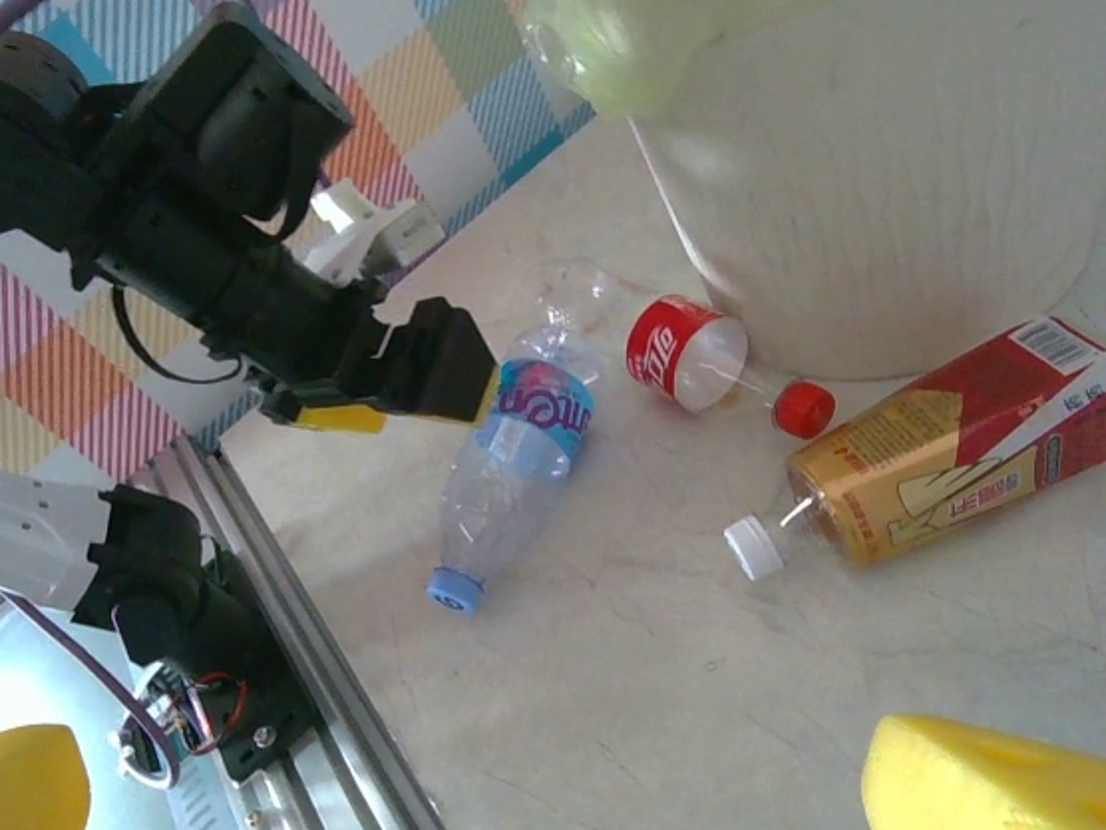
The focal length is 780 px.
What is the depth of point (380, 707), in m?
0.48
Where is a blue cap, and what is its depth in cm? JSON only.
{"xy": [458, 592], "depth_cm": 46.6}
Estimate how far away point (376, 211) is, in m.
0.36
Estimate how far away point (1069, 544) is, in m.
0.36
